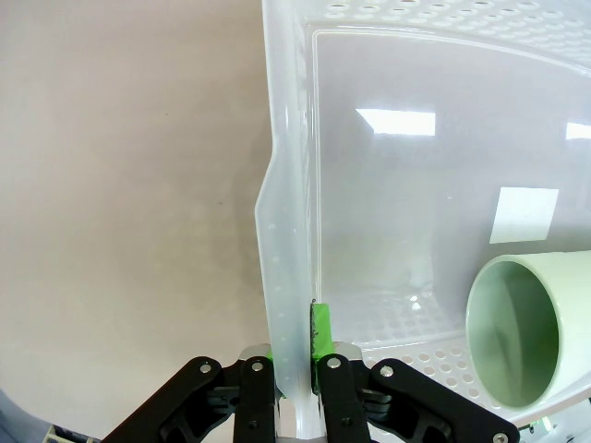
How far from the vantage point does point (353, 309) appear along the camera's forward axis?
203mm

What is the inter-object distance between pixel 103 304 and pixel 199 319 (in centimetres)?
7.2

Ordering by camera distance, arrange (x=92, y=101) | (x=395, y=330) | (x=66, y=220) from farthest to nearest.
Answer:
(x=395, y=330) → (x=66, y=220) → (x=92, y=101)

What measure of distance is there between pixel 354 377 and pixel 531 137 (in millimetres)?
165

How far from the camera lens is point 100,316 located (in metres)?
0.210

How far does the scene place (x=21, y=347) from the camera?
0.783 feet

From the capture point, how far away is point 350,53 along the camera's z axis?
0.141 m

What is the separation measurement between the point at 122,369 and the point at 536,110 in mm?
351

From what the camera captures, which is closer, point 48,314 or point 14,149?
point 14,149

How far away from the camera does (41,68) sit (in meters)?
0.134

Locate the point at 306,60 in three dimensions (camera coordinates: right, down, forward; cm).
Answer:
(0.5, -7.5, 13.9)

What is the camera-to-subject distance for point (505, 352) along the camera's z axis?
0.183 metres

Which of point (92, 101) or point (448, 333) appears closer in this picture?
point (92, 101)

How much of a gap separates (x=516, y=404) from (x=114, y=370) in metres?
0.299

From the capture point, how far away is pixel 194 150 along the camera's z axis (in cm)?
15.8

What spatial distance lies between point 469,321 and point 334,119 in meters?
0.159

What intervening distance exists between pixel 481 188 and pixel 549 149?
0.057 m

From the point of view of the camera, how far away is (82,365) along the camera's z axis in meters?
0.239

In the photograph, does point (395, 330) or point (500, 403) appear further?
point (395, 330)

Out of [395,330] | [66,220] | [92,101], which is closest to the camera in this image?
[92,101]

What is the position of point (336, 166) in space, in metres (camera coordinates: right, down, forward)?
(0.021, -0.030, 0.164)

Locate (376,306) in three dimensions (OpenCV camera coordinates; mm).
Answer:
(51, 50, 201)

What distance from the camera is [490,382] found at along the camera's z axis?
0.173 m
